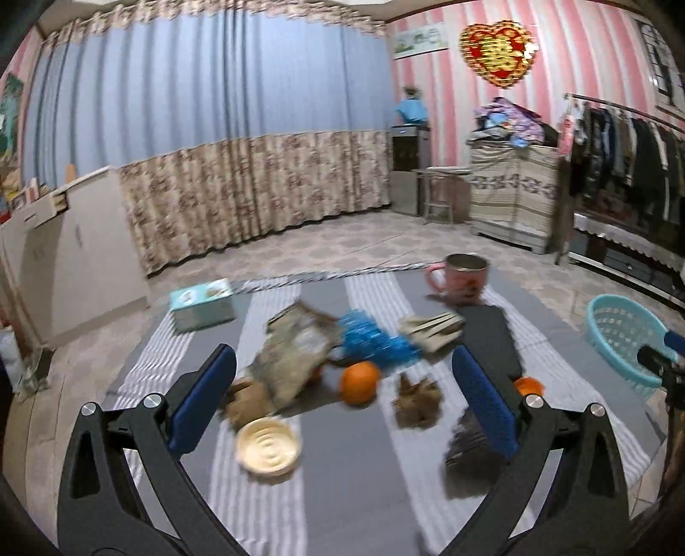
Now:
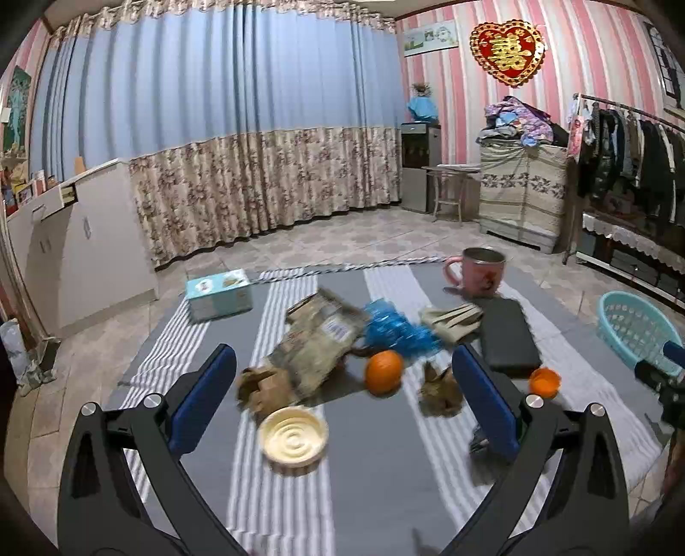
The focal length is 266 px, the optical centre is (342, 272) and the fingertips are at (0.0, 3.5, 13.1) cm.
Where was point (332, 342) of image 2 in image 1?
[306, 354]
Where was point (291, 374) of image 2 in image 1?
[267, 385]
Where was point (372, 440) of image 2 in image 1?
[346, 451]
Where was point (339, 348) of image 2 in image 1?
[312, 360]
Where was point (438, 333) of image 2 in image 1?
[417, 343]
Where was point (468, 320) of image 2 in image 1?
[449, 329]
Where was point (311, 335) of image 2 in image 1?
[287, 346]
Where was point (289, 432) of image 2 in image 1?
[264, 442]
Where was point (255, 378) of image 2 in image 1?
[233, 389]
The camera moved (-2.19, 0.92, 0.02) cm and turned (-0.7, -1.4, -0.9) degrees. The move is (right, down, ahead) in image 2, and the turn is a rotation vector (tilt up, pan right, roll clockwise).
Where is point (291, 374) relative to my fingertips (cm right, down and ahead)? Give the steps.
In image 1: (267, 385)
Lens distortion: too large to triangulate
Estimated depth ≈ 26.7 cm
Right of the camera ≈ -5.5 cm
Down from the camera ≈ 10.9 cm
Offset = (right, down, depth) - fingertips = (-5.5, 10.9, 26.7) - (0.0, 3.5, 13.1) = (-5.5, 7.4, 13.6) cm
Would closing now pinch that exact spot? no
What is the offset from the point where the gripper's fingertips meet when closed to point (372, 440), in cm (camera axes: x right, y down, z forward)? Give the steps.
In image 1: (346, 451)
Lens distortion: too large to triangulate
Estimated depth ≈ 20.6 cm
Right of the camera ≈ 2.7 cm
Down from the camera ≈ 15.4 cm
Offset = (right, down, depth) - fingertips = (2.7, 15.4, 20.6) - (0.0, 3.5, 13.1) = (2.7, 11.9, 7.5) cm
Would closing now pinch that exact spot? no
